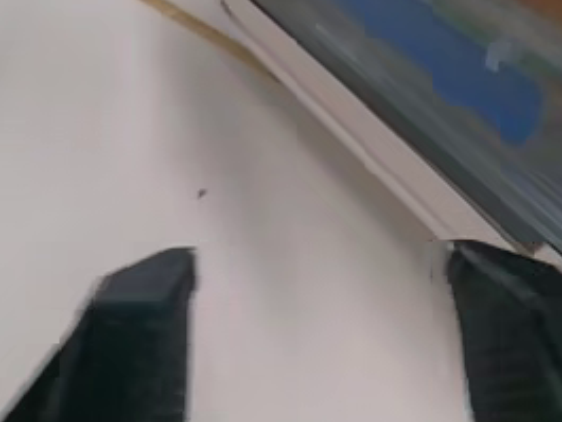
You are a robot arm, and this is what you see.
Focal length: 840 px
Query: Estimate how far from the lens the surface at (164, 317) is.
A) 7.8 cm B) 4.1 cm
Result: A) 7.8 cm
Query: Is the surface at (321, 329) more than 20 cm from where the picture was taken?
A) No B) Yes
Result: B) Yes
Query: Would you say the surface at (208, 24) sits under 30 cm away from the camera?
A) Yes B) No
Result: B) No
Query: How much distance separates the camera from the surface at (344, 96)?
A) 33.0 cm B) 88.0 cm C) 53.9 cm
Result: A) 33.0 cm
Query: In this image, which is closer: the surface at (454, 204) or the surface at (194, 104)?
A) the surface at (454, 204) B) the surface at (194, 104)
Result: A) the surface at (454, 204)
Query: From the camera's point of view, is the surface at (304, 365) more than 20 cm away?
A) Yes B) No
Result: A) Yes
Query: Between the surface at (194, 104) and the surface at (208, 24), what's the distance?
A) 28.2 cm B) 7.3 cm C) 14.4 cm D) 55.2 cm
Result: B) 7.3 cm
